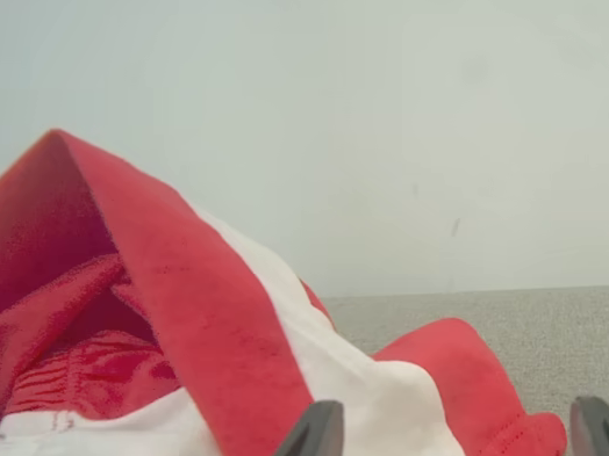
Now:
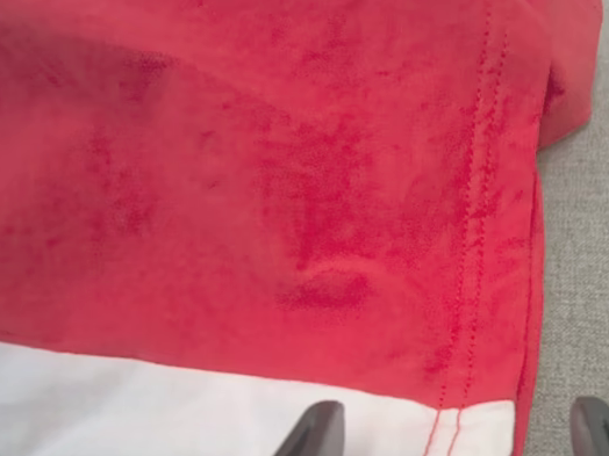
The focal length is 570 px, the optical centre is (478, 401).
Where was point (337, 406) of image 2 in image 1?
on the gripper
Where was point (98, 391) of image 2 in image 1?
out of view
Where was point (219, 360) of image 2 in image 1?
out of view
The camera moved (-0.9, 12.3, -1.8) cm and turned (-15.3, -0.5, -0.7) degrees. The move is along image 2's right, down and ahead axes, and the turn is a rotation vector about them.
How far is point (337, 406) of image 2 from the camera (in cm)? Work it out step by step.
Match in image 1: it moves with the camera, so can't triangulate
Depth: about 10.6 cm
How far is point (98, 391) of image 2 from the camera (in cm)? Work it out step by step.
Match in image 1: out of view, so can't triangulate
Depth: about 14.7 cm
